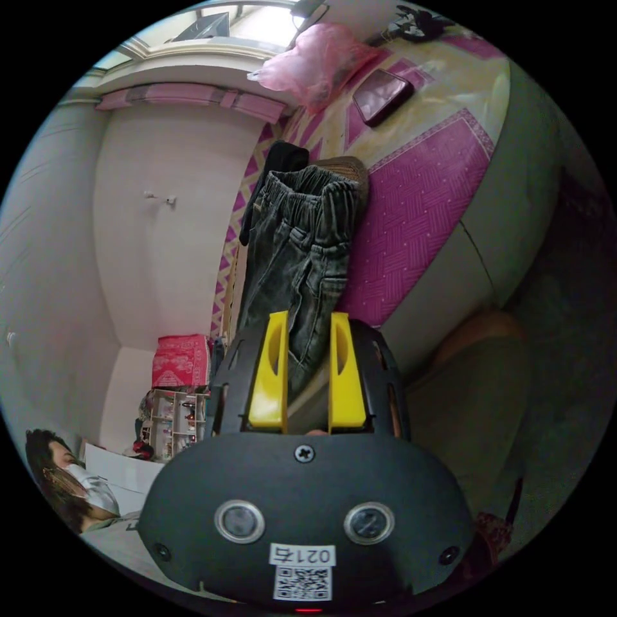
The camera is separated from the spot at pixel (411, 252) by 186 mm.
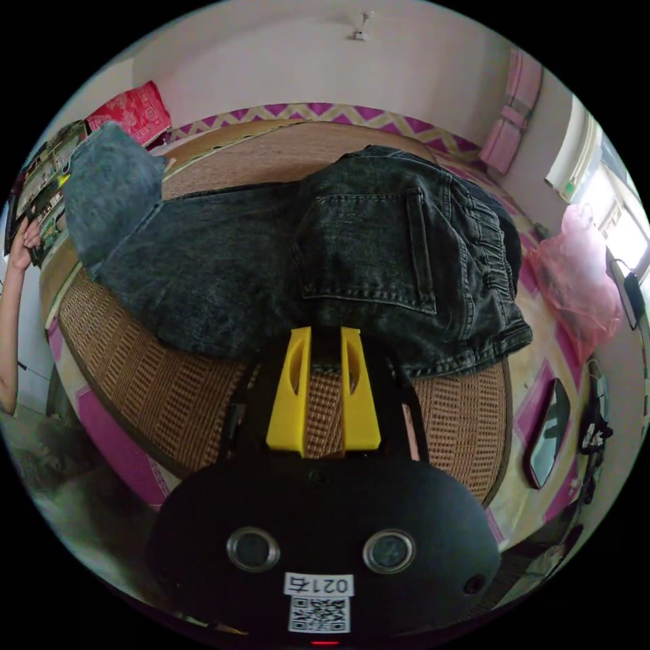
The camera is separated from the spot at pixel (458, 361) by 177 mm.
